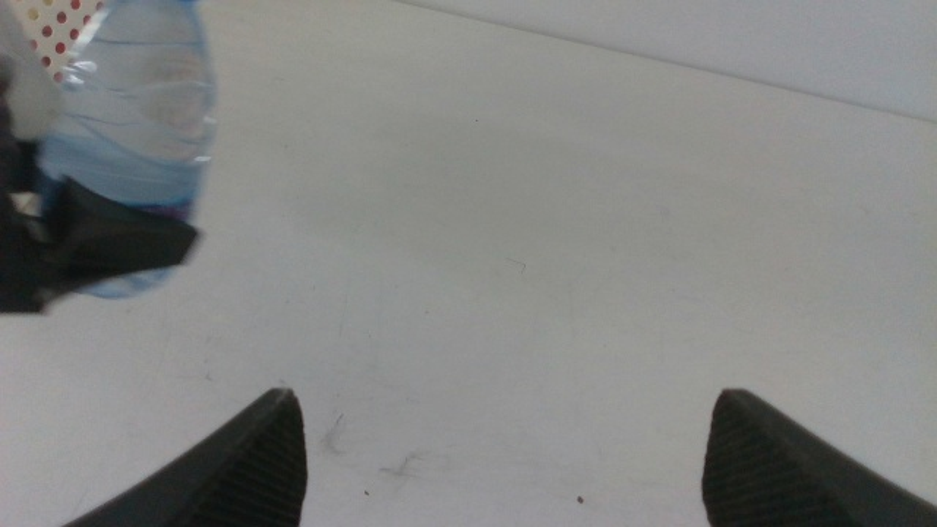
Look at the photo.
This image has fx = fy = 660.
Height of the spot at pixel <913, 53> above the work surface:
49 millimetres
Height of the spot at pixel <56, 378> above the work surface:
0 millimetres
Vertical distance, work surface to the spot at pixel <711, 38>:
28 millimetres
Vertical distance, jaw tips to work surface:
268 millimetres
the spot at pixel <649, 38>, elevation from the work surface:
16 millimetres
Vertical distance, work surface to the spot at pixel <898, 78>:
25 millimetres
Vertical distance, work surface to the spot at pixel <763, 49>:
27 millimetres
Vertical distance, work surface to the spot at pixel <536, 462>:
0 millimetres
